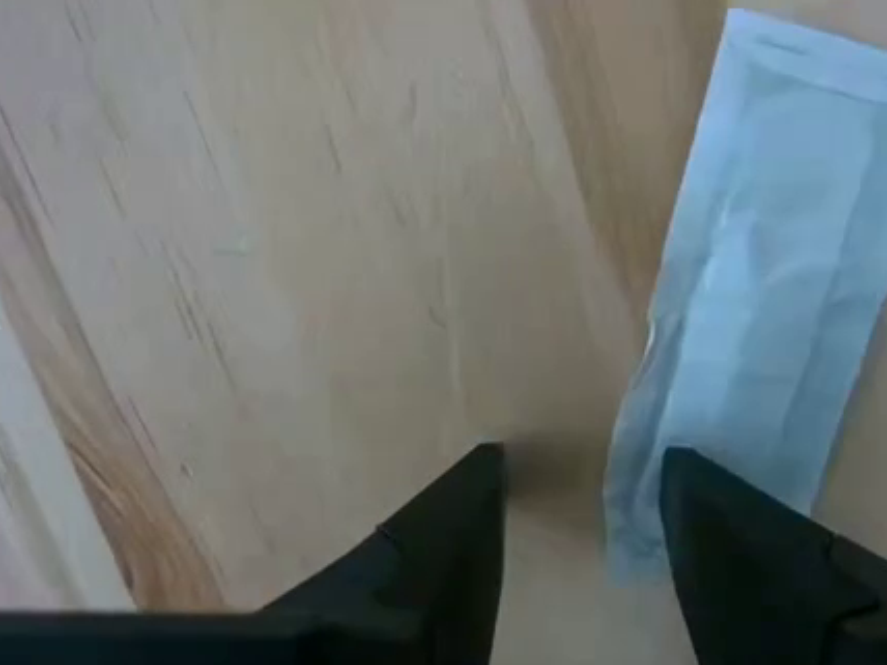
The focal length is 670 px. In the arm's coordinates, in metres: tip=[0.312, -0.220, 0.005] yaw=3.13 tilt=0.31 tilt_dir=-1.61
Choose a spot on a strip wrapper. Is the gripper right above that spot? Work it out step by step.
Strip wrapper: pixel (780, 282)
Where the gripper would land: (595, 487)
Gap right in the picture ≈ 0.028 m
Gap up in the picture ≈ 0.032 m
Picture right, in the arm's axes = (cos(yaw), sin(yaw)) = (cos(3.13), sin(3.13)) = (-1.000, 0.012)
Picture up, in the arm's axes = (-sin(yaw), cos(yaw)) = (-0.012, -1.000)
Move = gap right * picture right + gap up * picture up = 0.028 * (-1.000, 0.012) + 0.032 * (-0.012, -1.000) = (-0.028, -0.032) m
Target = tip + move = (0.312, -0.220) + (-0.028, -0.032) = (0.284, -0.252) m
Length of the move = sqrt((-0.028)^2 + (-0.032)^2) = 0.043 m
Lined up (within 0.02 m)? 0.043 >= 0.02, so no
